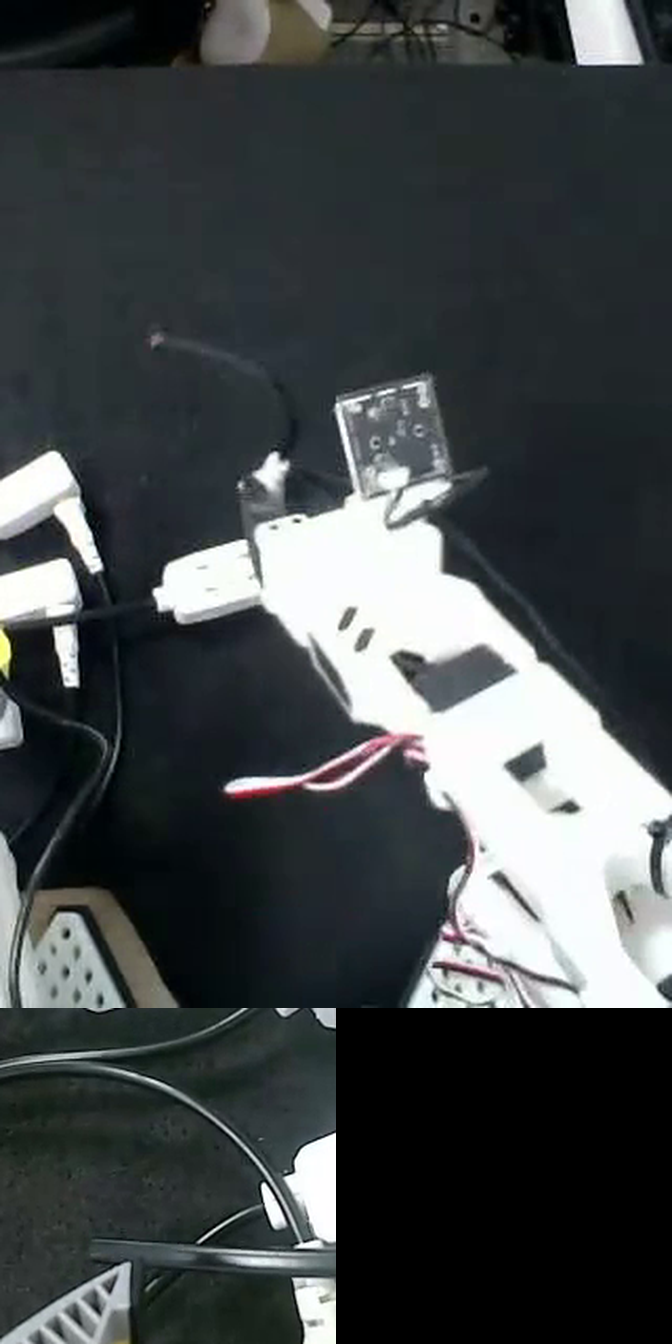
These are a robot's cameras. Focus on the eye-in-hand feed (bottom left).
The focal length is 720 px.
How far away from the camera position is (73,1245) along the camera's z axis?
0.163 meters

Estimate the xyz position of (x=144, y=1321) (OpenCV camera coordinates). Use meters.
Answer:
(-0.005, 0.031, 0.155)

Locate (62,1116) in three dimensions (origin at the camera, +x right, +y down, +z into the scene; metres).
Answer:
(-0.025, -0.014, 0.171)

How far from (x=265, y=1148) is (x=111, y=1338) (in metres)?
0.065

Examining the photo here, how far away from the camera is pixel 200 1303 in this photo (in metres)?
0.154

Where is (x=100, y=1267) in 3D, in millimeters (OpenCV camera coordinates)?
(-15, 20, 160)

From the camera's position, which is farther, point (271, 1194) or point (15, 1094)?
point (15, 1094)

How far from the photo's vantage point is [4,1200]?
169 mm

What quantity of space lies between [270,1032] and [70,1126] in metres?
0.051

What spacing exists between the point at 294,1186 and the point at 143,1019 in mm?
64

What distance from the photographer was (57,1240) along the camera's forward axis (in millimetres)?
164

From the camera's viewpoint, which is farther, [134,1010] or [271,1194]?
[134,1010]

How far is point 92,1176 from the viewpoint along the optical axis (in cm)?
16.6

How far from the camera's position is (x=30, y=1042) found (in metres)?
0.177

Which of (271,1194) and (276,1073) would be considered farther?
(276,1073)

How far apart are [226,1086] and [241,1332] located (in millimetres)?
54

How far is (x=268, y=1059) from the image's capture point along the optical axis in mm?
162

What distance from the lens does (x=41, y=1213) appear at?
16.6 cm

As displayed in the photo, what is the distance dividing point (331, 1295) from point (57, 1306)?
0.050m

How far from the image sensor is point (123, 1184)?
164 millimetres

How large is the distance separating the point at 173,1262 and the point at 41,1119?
60mm
